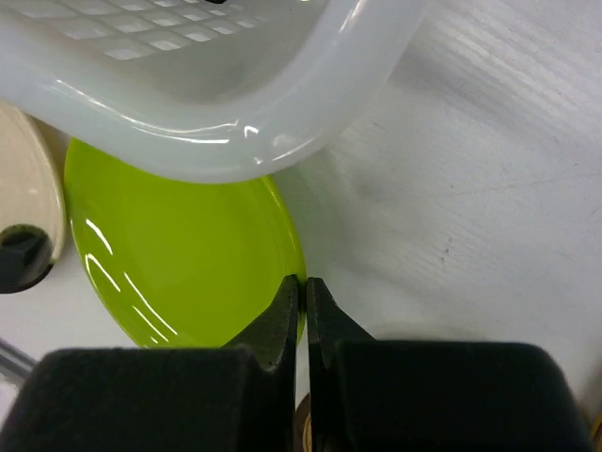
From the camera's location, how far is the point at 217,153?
0.067 meters

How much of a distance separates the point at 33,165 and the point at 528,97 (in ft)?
0.808

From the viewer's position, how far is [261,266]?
0.598ft

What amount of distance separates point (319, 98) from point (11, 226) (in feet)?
0.789

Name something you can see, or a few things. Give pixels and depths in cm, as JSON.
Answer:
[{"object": "plastic bin", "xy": [235, 132], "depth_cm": 6.5}, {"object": "lime green plate", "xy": [179, 254], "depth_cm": 19.7}, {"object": "bench", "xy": [470, 187], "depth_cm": 15.5}]

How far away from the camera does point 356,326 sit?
0.305 feet

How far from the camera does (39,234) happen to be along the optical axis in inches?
8.30

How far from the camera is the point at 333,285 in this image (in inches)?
7.43

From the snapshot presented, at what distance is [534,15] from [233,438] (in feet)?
0.525

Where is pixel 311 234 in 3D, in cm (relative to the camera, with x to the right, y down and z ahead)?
(0.3, 0.3, 18.1)

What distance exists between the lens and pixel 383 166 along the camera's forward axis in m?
0.160

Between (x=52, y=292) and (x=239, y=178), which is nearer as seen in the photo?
(x=239, y=178)

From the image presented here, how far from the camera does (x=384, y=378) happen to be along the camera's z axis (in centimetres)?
3.2

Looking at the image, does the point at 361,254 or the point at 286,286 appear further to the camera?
the point at 361,254

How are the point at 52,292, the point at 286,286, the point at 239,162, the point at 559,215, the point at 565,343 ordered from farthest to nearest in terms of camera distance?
1. the point at 52,292
2. the point at 565,343
3. the point at 559,215
4. the point at 286,286
5. the point at 239,162

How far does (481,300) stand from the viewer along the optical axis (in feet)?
0.567

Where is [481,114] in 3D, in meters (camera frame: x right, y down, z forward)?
(0.069, -0.045, 0.144)

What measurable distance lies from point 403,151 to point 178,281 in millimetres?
136
